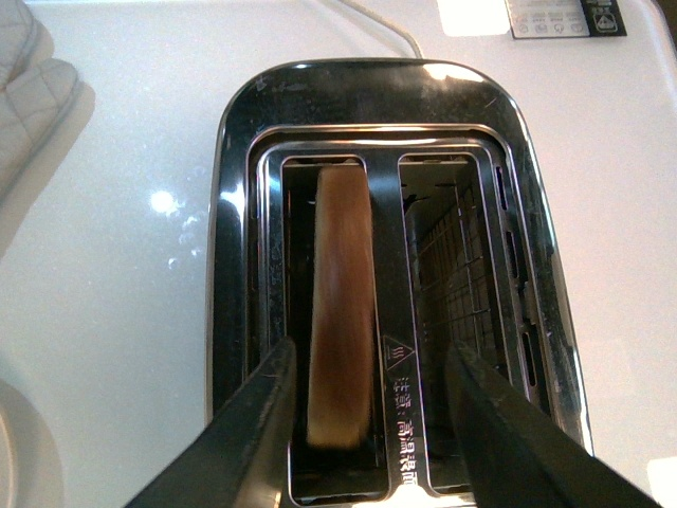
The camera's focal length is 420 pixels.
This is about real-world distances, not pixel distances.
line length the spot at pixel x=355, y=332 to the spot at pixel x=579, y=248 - 0.333m
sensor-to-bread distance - 0.156m
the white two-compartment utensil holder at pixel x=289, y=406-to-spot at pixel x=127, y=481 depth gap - white two-compartment utensil holder not found
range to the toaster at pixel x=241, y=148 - 0.190m
